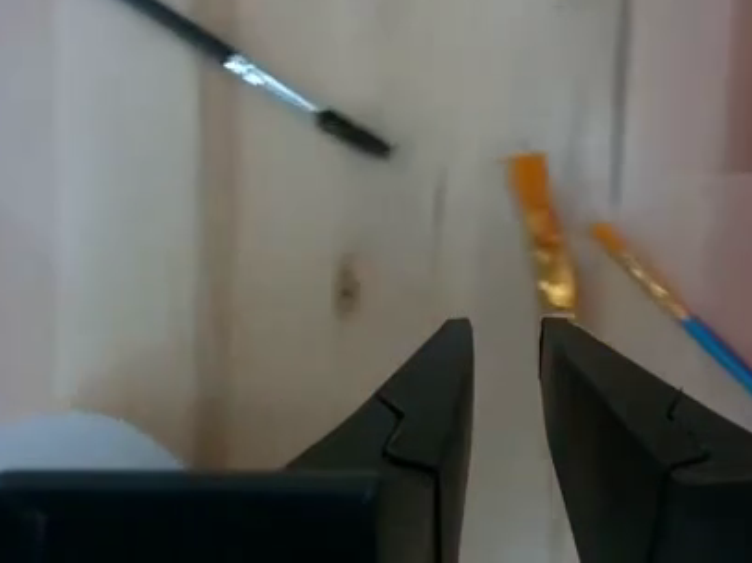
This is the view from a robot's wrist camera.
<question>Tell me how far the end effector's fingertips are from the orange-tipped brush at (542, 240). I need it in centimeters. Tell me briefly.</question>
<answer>About 7.8 cm straight-line.</answer>
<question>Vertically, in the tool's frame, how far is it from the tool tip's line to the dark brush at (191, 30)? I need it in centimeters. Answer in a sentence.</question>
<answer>Moving 5.3 cm up aligns it.</answer>
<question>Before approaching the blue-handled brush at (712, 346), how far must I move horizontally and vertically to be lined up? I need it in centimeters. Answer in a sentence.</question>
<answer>7.0 cm to the right and 4.1 cm down should do it.</answer>
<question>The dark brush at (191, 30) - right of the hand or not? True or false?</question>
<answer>False</answer>
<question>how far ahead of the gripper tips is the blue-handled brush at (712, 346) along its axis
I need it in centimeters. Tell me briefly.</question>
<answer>About 6.8 cm along the axis.</answer>
